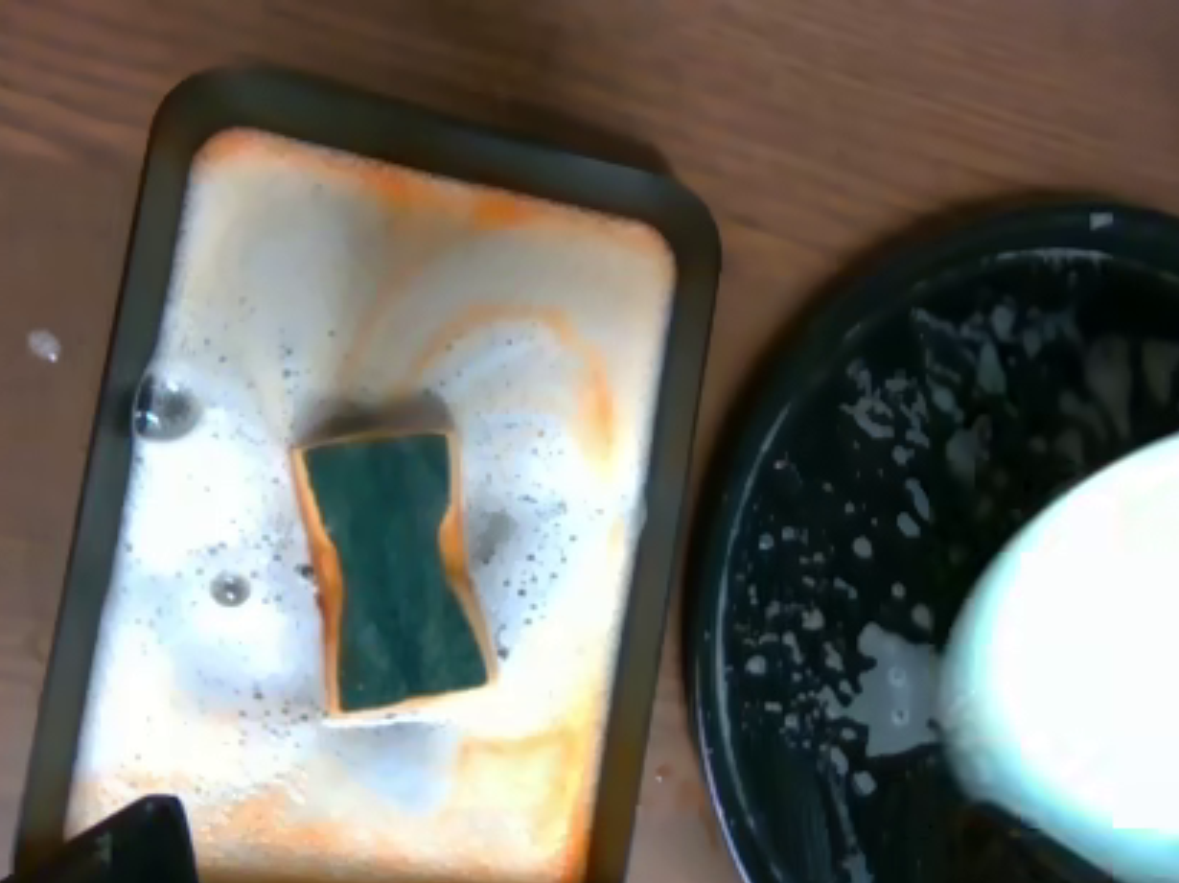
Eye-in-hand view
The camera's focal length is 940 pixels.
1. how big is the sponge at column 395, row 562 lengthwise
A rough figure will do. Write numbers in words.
ten centimetres
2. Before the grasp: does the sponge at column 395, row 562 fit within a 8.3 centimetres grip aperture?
yep
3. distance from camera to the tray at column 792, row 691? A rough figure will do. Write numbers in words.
thirty-six centimetres
